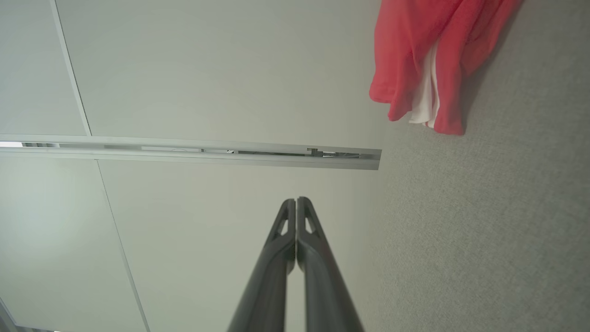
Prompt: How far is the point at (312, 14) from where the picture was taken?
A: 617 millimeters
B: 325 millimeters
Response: A

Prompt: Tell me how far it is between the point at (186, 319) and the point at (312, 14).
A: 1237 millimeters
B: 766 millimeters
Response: A

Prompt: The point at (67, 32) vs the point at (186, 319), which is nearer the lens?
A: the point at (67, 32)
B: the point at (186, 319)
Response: A

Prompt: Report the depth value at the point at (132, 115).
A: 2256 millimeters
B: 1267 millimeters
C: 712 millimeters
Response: C

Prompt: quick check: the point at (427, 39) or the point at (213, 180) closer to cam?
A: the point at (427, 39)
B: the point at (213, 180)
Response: A

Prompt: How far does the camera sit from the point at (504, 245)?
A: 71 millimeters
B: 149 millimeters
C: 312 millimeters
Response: B

